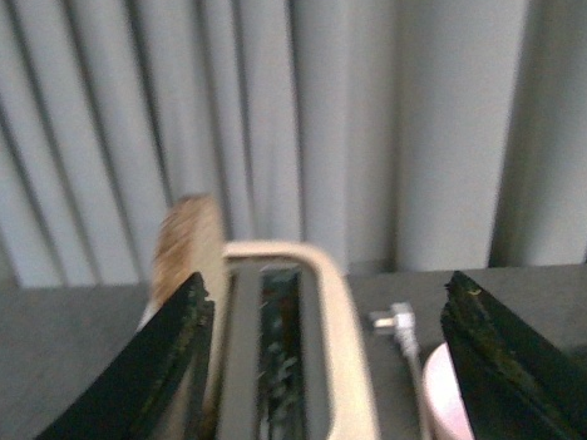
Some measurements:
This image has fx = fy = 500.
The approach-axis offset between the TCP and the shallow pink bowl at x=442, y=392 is 172 mm.
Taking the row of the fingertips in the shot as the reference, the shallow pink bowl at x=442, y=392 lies below it.
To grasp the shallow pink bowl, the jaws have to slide right.
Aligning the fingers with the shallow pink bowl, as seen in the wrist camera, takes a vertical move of 271 mm down.
